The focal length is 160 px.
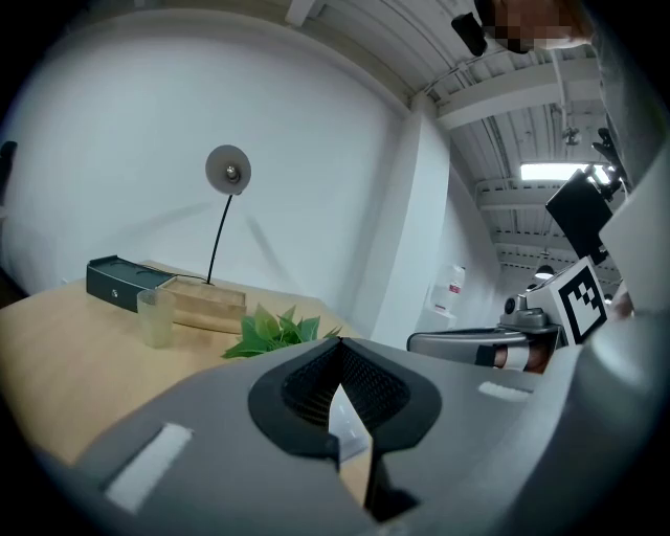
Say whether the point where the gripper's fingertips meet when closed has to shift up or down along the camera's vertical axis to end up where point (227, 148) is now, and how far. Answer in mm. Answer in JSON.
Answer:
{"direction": "up", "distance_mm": 354}

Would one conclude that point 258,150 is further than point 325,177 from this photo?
No

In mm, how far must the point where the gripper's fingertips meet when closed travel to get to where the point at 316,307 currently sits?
736

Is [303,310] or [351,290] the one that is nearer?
[303,310]

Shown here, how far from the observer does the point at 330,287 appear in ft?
3.442

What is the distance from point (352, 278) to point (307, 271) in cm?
34.8

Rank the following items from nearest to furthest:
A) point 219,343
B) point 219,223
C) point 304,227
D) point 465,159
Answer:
point 219,343 < point 219,223 < point 304,227 < point 465,159

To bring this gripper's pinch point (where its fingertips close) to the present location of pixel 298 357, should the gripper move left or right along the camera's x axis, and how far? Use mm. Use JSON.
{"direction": "left", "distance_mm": 30}

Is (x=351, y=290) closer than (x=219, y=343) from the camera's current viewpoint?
No

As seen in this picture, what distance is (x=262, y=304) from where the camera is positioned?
23.97 inches

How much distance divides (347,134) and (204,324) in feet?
4.217

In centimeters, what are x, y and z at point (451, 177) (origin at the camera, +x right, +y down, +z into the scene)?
(148.6, -114.1, 164.2)

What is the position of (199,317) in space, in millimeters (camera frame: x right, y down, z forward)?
(-322, 124, 288)

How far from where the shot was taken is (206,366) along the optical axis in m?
0.208

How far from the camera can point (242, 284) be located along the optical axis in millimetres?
767

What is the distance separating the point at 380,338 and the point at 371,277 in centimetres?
43.0

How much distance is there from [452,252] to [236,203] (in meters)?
2.419

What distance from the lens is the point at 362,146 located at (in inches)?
39.43

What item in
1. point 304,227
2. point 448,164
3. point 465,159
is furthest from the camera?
point 465,159

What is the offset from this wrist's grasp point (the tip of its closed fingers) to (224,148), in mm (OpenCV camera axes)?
(-300, -354, 189)

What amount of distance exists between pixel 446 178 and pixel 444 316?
1265 mm

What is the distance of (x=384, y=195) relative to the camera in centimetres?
117.3

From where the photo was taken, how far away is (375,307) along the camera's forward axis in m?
1.006

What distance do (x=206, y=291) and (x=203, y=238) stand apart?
0.481 metres

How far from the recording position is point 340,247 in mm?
1048

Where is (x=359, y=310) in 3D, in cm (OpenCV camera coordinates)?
(15.7, 33.1, 110.8)

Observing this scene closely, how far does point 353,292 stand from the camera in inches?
45.47
